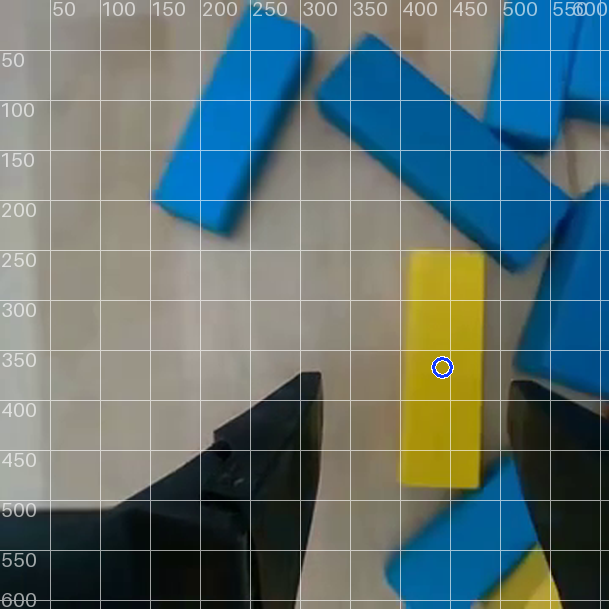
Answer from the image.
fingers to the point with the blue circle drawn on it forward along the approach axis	6 cm
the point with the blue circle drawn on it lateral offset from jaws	1 cm to the right
